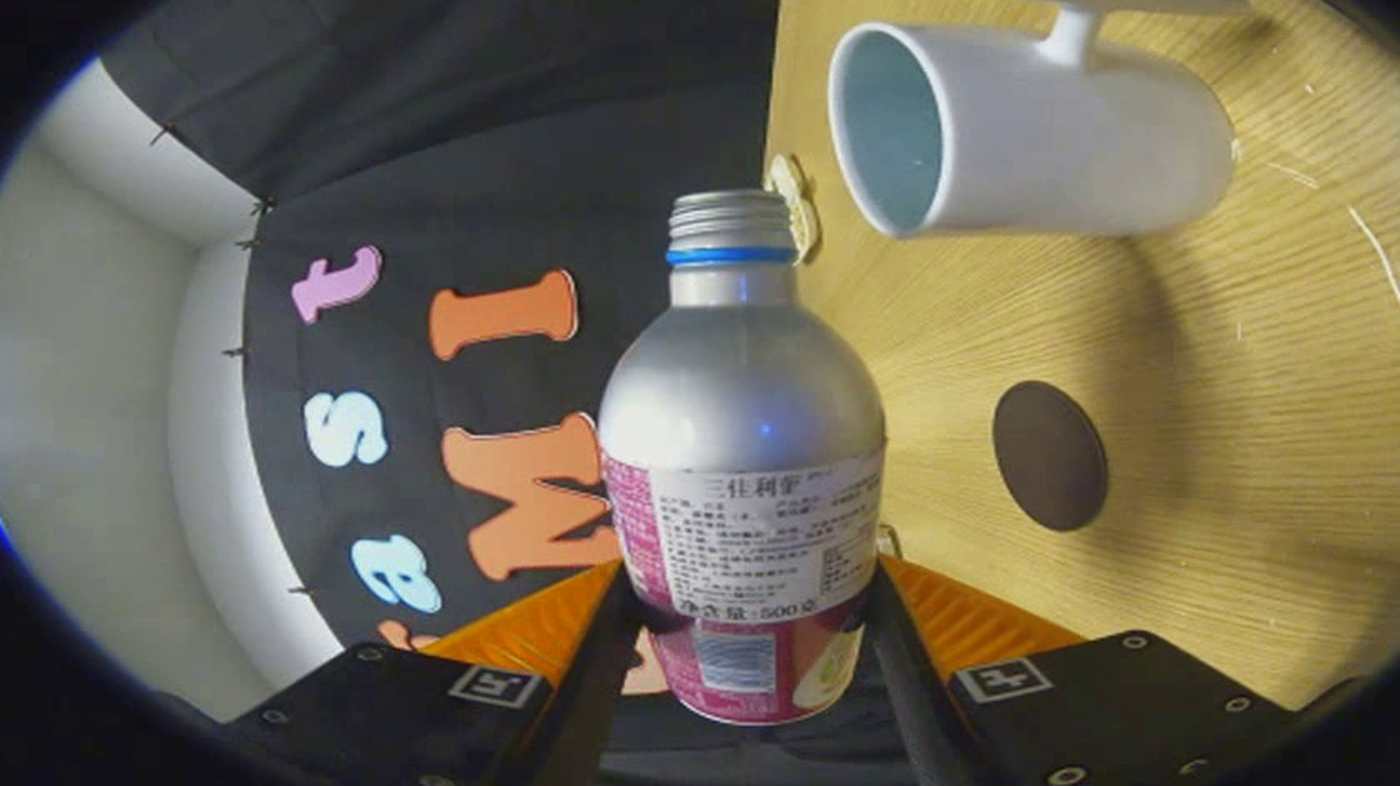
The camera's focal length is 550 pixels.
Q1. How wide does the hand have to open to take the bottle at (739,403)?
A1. 5.8 cm

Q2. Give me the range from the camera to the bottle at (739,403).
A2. 10.0 cm

